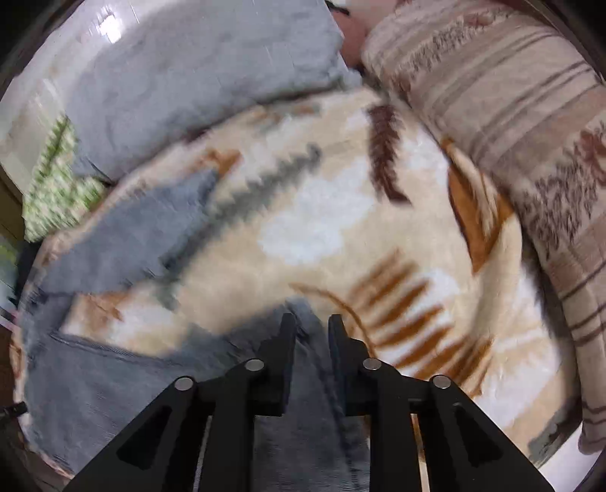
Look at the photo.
i need the depth for point column 276, row 60
=> Approximately 29.8 centimeters.
Which is nearer to the camera, would you say: point column 310, row 113 or point column 404, row 151?
=> Point column 404, row 151.
how far away is the grey pillow at column 181, row 75 from point column 288, row 253
=> Approximately 39.5 centimeters.
